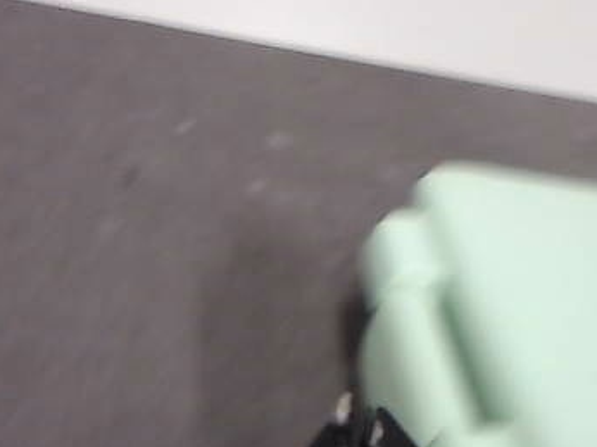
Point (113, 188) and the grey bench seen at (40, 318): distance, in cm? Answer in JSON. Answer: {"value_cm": 11.7}
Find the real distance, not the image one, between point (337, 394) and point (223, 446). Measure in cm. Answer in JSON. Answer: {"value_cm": 5.9}
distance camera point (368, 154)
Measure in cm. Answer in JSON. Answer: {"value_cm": 55.4}
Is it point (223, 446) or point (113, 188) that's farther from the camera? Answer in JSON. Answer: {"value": "point (113, 188)"}
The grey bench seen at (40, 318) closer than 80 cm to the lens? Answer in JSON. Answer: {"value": true}
